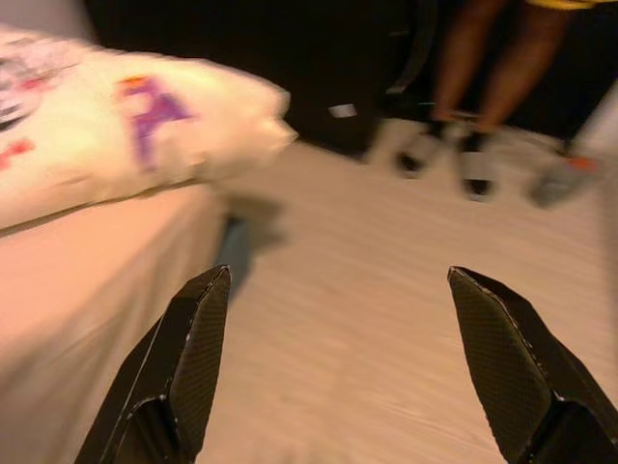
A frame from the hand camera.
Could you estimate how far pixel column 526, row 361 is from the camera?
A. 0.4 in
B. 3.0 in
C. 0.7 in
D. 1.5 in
B. 3.0 in
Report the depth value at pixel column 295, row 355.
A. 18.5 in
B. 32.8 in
B. 32.8 in
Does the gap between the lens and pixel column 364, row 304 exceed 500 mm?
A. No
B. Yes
B. Yes
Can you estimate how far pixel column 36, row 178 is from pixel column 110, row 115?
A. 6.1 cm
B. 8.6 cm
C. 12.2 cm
C. 12.2 cm
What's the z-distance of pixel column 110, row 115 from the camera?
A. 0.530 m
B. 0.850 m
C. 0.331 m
A. 0.530 m
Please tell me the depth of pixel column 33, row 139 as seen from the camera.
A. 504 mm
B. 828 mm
A. 504 mm
